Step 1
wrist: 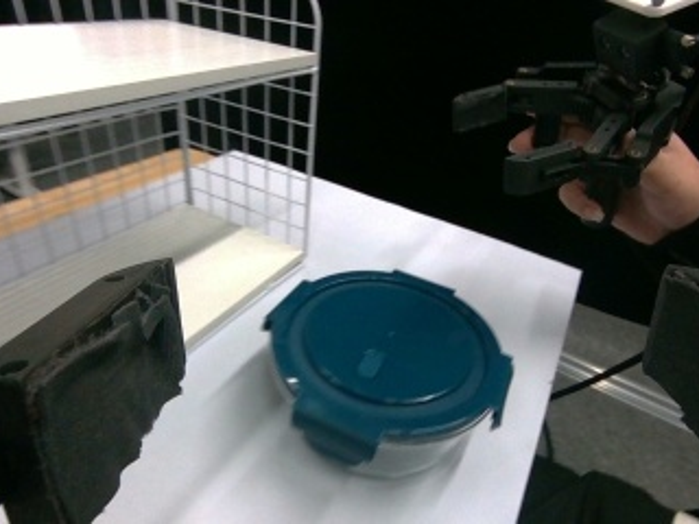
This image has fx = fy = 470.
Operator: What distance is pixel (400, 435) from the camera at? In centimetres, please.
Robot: 23.8 centimeters.
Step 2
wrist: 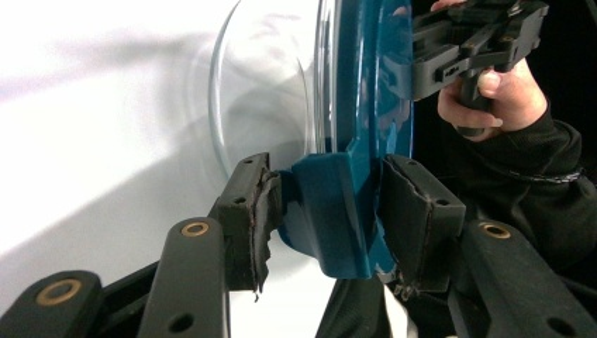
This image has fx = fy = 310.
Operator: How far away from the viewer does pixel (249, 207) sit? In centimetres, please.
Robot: 7.6 centimeters.
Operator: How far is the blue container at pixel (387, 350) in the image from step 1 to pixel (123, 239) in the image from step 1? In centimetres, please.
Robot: 29.7 centimeters.
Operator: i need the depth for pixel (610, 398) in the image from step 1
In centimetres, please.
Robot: 116.5 centimeters.
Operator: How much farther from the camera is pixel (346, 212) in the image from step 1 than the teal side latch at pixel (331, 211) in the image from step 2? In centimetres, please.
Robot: 48.0 centimeters.
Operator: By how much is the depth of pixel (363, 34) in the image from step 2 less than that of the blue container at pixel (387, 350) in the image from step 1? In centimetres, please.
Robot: 19.4 centimeters.
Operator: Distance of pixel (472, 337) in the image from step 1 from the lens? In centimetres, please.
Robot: 30.8 centimeters.
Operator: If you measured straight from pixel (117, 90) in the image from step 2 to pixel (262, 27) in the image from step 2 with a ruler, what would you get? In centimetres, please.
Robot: 14.4 centimeters.
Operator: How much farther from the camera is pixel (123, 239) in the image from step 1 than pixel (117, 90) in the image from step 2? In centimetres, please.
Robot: 31.4 centimeters.
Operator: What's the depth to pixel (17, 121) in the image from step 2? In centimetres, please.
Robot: 10.6 centimeters.
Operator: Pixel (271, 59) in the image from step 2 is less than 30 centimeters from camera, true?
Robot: Yes.
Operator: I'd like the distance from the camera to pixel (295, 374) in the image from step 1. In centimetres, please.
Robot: 26.4 centimeters.
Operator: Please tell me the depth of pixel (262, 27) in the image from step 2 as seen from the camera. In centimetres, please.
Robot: 24.5 centimeters.
